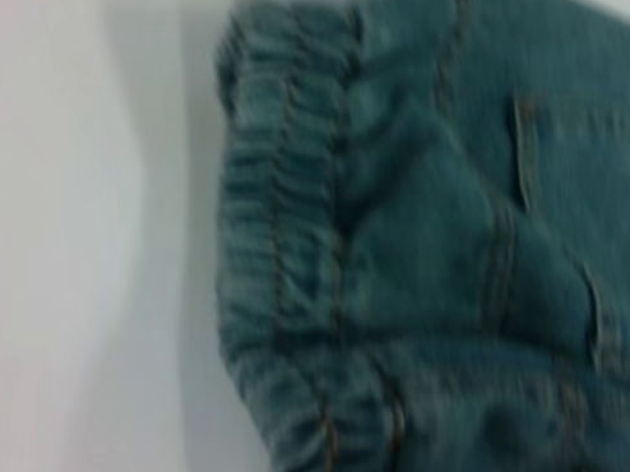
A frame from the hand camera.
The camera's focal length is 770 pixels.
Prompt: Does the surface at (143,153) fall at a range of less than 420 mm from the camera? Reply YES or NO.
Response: YES.

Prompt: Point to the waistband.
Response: (288,280)

